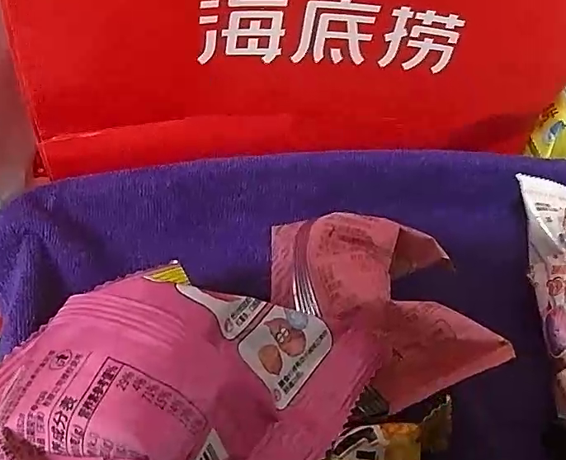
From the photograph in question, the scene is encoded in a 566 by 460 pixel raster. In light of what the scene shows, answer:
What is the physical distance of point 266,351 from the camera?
11.7 cm

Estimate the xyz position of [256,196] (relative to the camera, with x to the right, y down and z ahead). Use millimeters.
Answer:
(-11, -14, 206)

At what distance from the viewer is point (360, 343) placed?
0.134 meters

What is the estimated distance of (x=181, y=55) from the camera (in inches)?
6.87

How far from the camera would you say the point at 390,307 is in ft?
0.457

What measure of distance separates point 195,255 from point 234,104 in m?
0.060

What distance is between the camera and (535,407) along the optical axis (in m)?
0.176

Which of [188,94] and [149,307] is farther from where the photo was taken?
[188,94]

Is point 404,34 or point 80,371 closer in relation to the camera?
point 80,371

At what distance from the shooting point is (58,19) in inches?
5.88

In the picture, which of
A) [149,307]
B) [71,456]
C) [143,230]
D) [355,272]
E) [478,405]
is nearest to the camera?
[71,456]

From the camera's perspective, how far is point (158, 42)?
0.550 feet

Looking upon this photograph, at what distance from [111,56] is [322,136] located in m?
0.092

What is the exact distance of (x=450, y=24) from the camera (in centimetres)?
17.4

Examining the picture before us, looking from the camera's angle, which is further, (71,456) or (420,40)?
(420,40)

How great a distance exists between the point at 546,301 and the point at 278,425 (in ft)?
0.413

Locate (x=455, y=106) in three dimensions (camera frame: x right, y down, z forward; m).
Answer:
(0.070, -0.056, 0.205)

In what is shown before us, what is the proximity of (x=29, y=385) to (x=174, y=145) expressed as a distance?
0.127 metres

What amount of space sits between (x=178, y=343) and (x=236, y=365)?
0.56 inches

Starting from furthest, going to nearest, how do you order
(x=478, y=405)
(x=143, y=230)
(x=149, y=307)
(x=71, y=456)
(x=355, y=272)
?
(x=143, y=230) → (x=478, y=405) → (x=355, y=272) → (x=149, y=307) → (x=71, y=456)

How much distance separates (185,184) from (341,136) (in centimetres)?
6.7

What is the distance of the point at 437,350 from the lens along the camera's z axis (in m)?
0.134

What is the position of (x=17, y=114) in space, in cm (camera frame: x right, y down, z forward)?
(-12.4, -6.1, 21.0)
